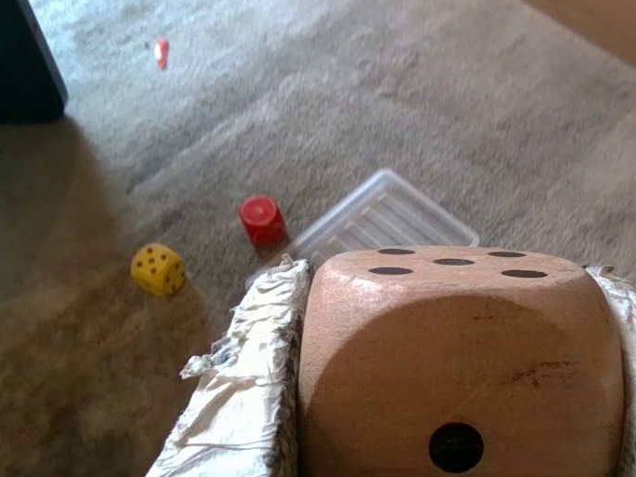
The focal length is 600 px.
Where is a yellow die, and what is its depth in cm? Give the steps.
Pixel: (159, 271)
Opposite edges: (139, 250), (178, 289)
Size in pixels = sqrt((178 - 139)^2 + (289 - 250)^2) = 55 px
Physical size ≈ 7.1 cm
Distance from the camera = focal length * physical size / size in pixels = 600 * 7.1 / 55 = 77.5 cm
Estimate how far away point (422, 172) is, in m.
0.903
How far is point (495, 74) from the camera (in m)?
0.994
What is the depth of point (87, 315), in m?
0.804
